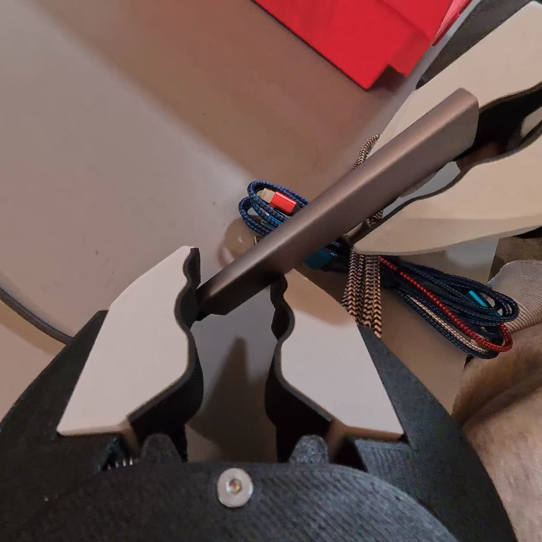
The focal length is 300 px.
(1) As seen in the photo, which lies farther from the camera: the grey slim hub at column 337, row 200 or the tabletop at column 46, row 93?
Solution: The tabletop.
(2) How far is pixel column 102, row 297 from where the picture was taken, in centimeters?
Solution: 13.9 centimeters.
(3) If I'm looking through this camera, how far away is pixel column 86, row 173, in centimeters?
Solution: 15.8 centimeters.
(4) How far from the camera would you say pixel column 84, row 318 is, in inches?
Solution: 5.2 inches.
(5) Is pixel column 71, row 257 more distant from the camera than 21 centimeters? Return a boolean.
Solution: False
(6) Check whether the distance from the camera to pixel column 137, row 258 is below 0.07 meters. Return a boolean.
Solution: False
